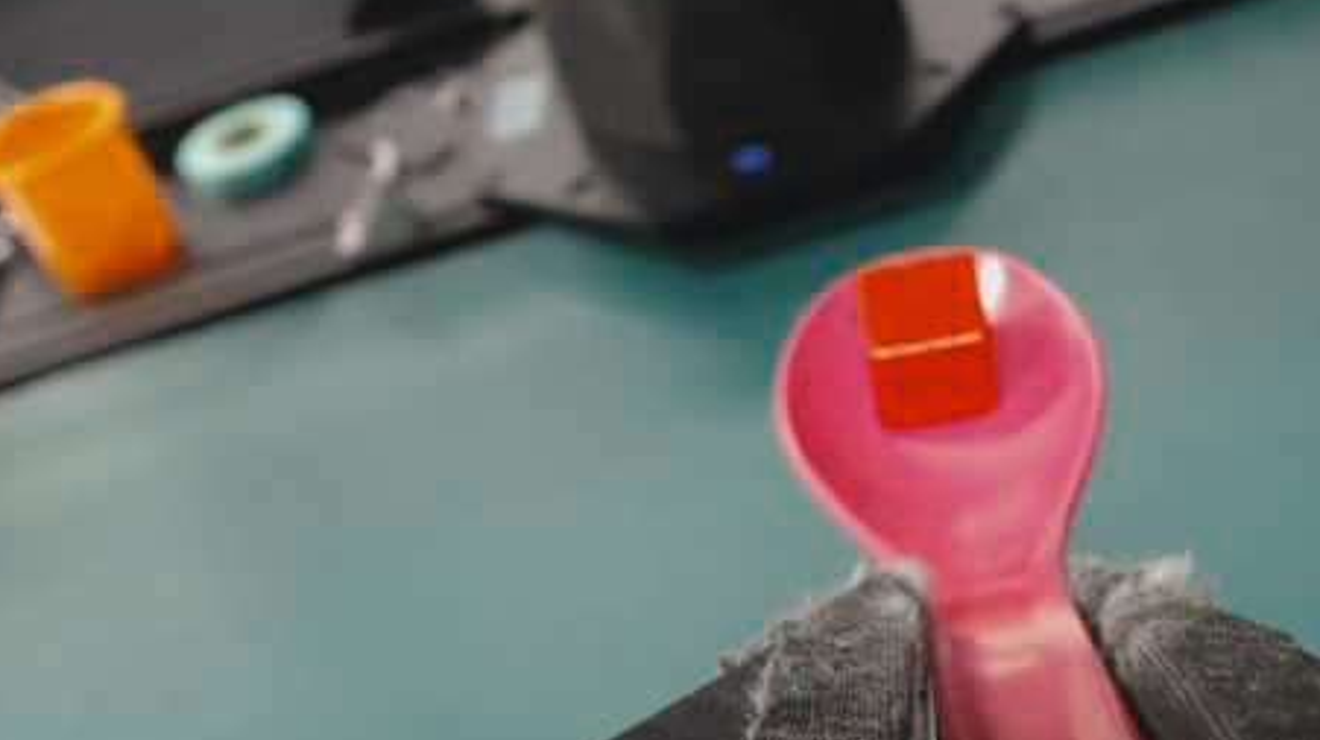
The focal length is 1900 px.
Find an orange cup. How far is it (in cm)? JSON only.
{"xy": [60, 159], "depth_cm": 68.0}
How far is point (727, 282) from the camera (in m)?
0.63
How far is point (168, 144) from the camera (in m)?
0.79
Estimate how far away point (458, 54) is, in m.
0.78
